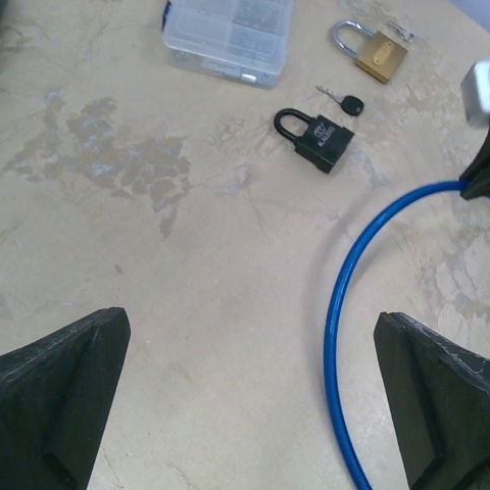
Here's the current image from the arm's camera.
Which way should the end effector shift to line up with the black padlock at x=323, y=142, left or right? right
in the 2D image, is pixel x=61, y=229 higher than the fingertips yes
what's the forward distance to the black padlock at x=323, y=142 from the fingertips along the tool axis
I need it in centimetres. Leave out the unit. 33.0
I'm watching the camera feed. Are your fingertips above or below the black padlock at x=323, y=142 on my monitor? below
